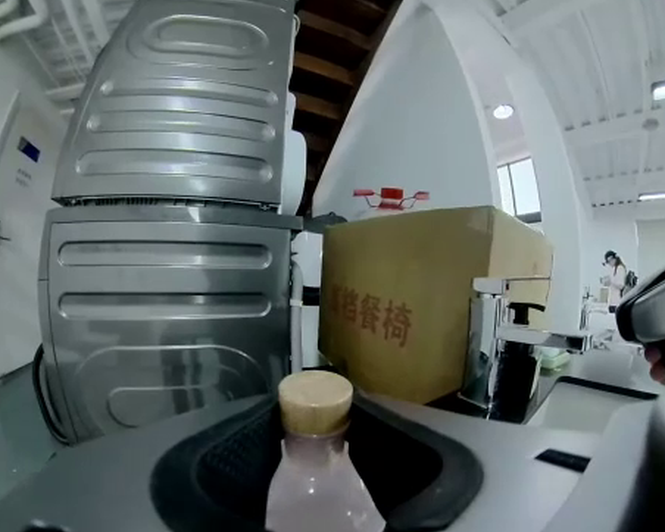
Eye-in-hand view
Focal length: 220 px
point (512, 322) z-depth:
28 cm
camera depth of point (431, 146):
103 cm
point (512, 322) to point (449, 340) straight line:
10 cm
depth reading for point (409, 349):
41 cm
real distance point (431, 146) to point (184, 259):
119 cm
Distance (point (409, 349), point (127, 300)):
53 cm
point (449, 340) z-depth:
34 cm
